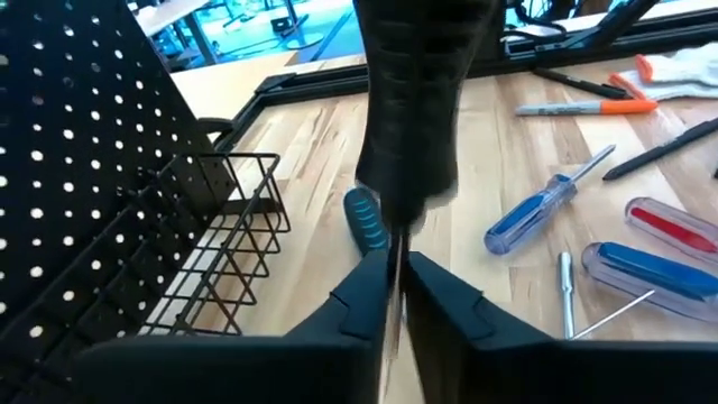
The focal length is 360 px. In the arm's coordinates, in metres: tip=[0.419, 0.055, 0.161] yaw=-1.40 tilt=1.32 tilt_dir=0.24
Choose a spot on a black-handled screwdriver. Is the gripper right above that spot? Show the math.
Black-handled screwdriver: pixel (410, 101)
Going straight down, the gripper lands at: (396, 268)
Offset right in the image ≈ 0.013 m
Offset up in the image ≈ -0.004 m
Image right, in the arm's axes = (cos(yaw), sin(yaw)) = (cos(-1.40), sin(-1.40)) = (0.170, -0.985)
Image up, in the arm's axes = (-sin(yaw), cos(yaw)) = (0.985, 0.170)
Move = offset right · image right + offset up · image up = 0.013 · (0.170, -0.985) + (-0.004) · (0.985, 0.170) = (-0.002, -0.013) m
Target = tip + move = (0.419, 0.055) + (-0.002, -0.013) = (0.417, 0.042) m
Distance to move = √((-0.002)² + (-0.013)²) = 0.013 m
Lined up (within 0.02 m)? 0.013 < 0.02, so yes
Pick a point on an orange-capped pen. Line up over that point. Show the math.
Orange-capped pen: pixel (579, 107)
Going straight down, the gripper lands at: (396, 268)
Offset right in the image ≈ 0.207 m
Offset up in the image ≈ 0.311 m
Image right, in the arm's axes = (cos(yaw), sin(yaw)) = (cos(-1.40), sin(-1.40)) = (0.170, -0.985)
Image up, in the arm's axes = (-sin(yaw), cos(yaw)) = (0.985, 0.170)
Move = offset right · image right + offset up · image up = 0.207 · (0.170, -0.985) + 0.311 · (0.985, 0.170) = (0.342, -0.151) m
Target = tip + move = (0.419, 0.055) + (0.342, -0.151) = (0.761, -0.096) m
Distance to move = √(0.342² + (-0.151)²) = 0.374 m
Lined up before moving (within 0.02 m)? 0.374 ≥ 0.02, so no
